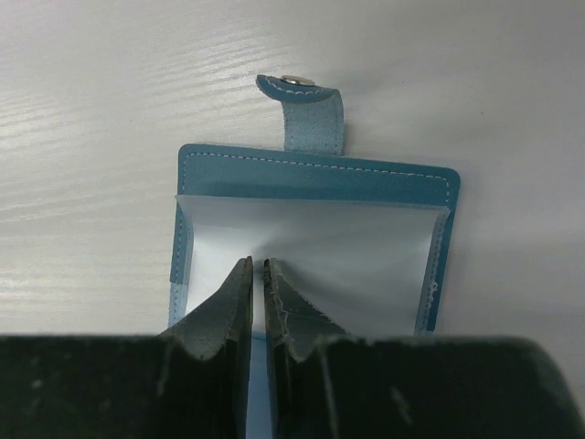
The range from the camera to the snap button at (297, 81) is 14.9 cm.
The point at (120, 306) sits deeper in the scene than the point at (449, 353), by 13.7 cm.
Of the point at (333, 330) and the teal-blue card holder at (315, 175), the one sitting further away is the teal-blue card holder at (315, 175).
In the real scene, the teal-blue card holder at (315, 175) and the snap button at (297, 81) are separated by 3.6 cm, point to point.
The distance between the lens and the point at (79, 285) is 17.4 cm.
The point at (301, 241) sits 15.1 cm from the camera.
